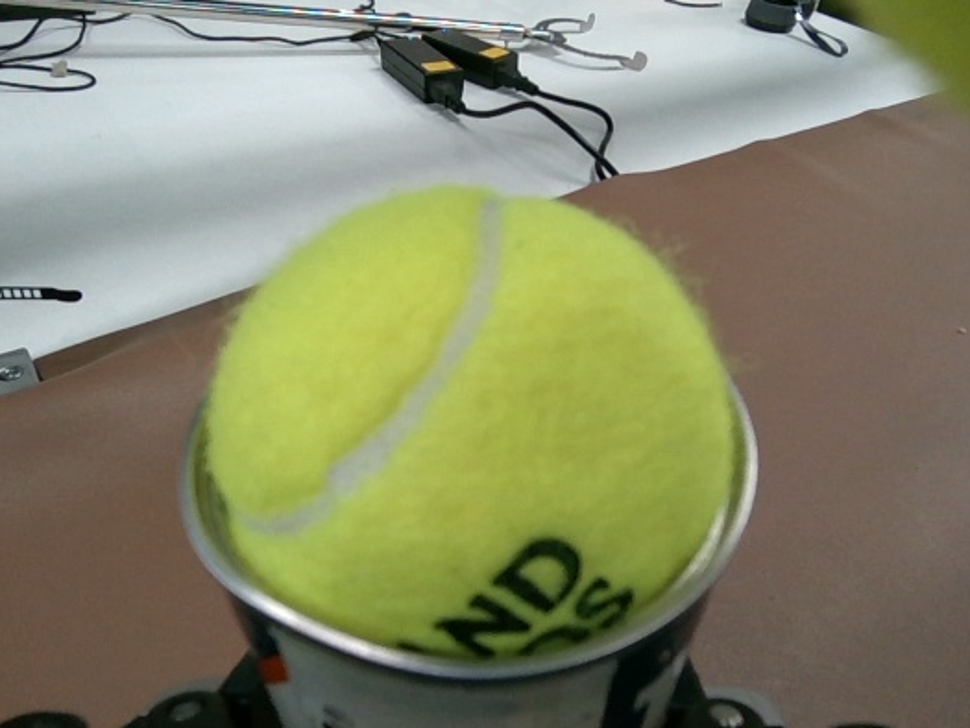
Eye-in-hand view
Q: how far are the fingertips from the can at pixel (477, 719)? 8.5cm
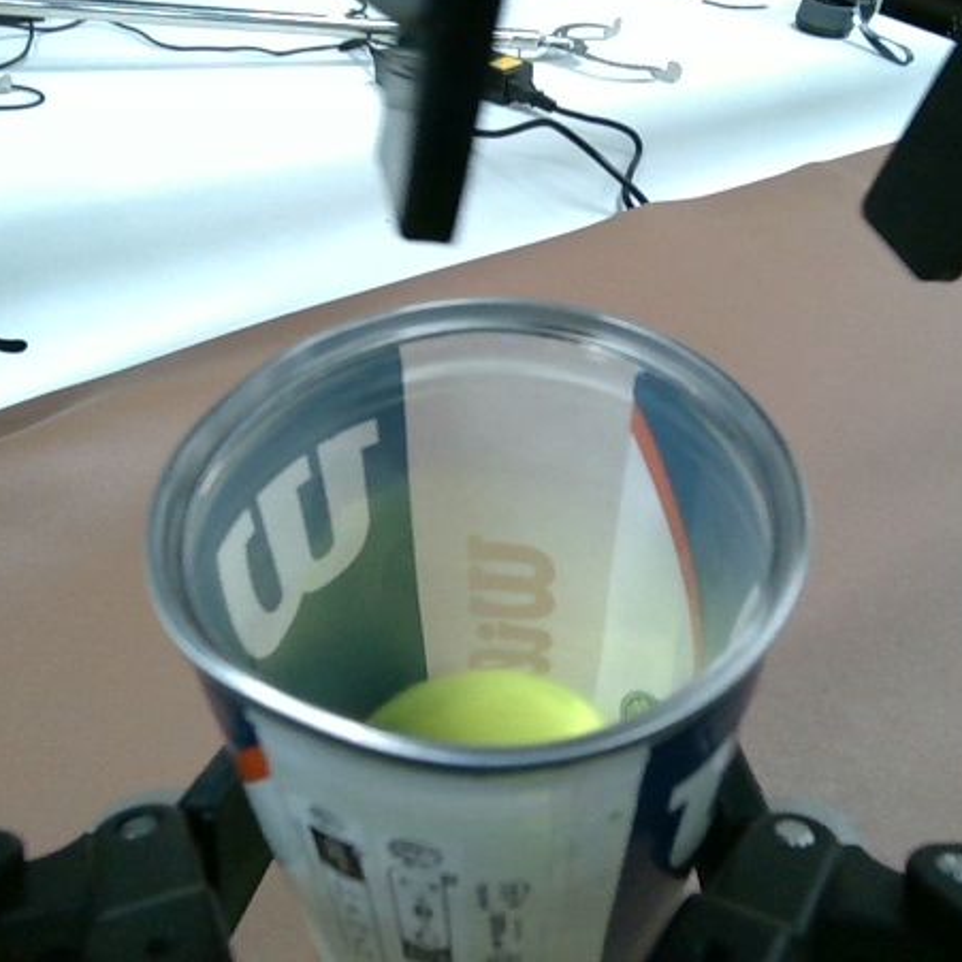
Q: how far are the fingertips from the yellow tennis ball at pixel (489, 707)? 1.4cm
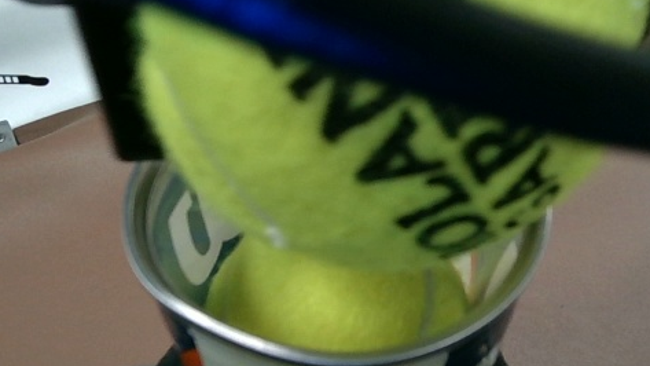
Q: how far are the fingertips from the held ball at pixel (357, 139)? 11.8cm
